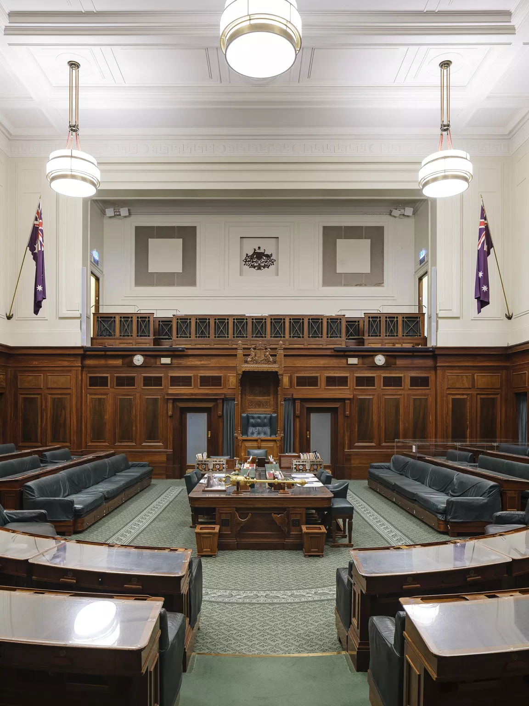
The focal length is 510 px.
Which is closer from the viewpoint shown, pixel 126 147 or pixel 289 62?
pixel 289 62

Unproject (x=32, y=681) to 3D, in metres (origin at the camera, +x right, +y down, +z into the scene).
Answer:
(-0.90, 1.28, 2.00)

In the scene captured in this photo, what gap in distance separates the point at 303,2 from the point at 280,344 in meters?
6.94

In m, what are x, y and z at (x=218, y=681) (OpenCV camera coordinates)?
(-0.28, 2.05, 3.20)

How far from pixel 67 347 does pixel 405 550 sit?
37.4 feet

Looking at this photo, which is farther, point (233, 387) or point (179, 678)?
point (233, 387)

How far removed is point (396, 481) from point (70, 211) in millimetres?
10401

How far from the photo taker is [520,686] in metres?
1.96

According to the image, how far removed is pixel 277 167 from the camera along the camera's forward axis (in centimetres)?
1358

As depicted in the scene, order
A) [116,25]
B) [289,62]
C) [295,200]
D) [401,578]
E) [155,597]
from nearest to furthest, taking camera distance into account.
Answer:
[155,597] → [401,578] → [289,62] → [116,25] → [295,200]

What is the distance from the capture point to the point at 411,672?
7.12 feet

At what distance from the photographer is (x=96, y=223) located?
1559cm

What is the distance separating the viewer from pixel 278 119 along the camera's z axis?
13.0 m

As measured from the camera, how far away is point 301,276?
16234mm

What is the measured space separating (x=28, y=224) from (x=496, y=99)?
11.8 meters

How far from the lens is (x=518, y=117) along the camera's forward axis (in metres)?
12.4

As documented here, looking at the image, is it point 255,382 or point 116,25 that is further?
point 255,382

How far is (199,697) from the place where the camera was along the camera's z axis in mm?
3020

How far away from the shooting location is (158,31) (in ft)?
31.9

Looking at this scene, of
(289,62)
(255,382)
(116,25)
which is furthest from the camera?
(255,382)

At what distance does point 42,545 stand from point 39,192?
12223 mm

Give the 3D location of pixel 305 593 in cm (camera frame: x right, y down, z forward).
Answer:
(39, 229, 490)

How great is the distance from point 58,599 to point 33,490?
537cm
